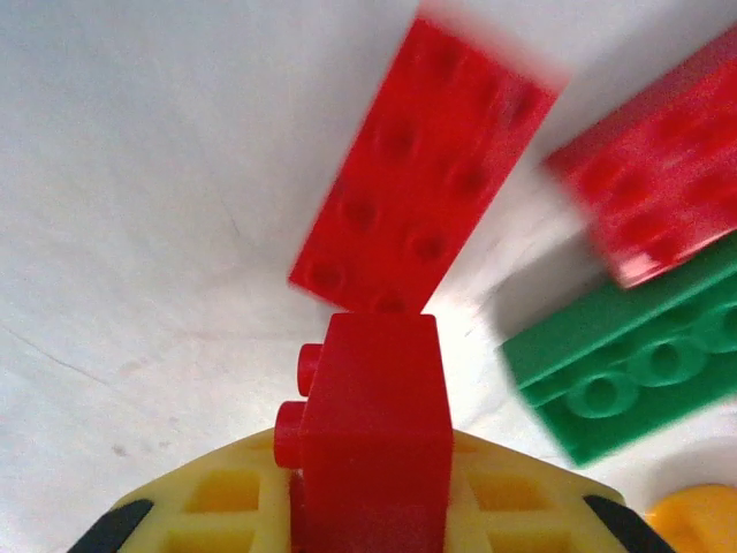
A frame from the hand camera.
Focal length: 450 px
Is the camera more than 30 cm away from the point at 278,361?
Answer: No.
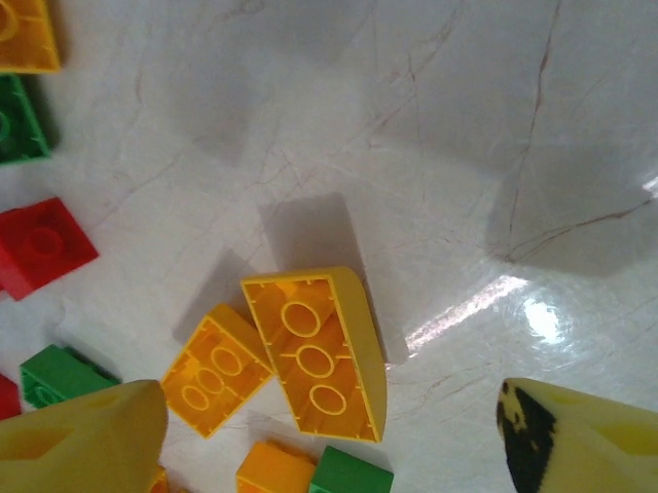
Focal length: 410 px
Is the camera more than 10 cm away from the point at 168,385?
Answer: Yes.
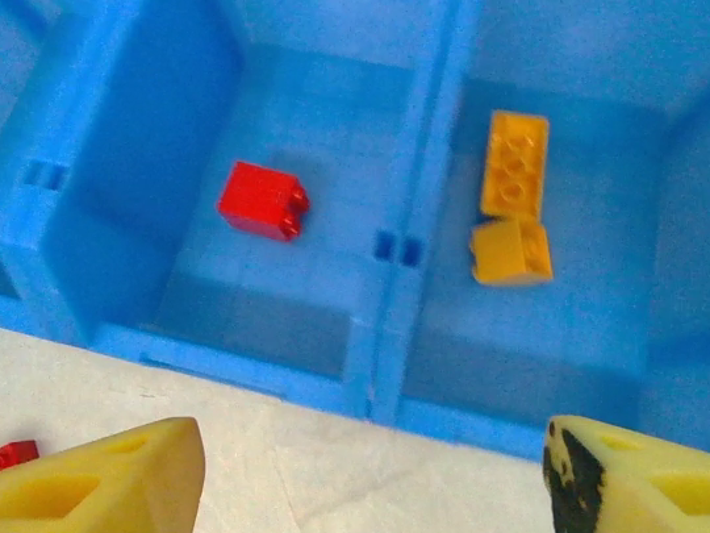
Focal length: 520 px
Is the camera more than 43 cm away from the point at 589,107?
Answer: No.
